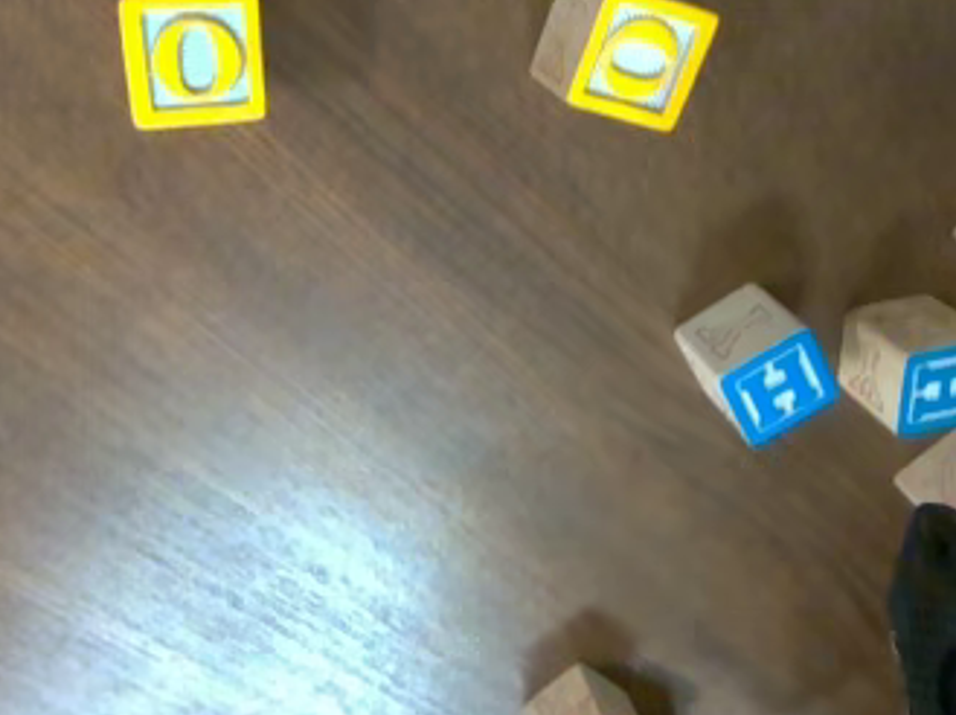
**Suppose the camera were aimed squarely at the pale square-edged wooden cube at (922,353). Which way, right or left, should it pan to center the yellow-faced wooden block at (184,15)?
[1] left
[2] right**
1

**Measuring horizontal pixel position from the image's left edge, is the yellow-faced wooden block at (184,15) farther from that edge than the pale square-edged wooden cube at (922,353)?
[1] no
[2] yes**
1

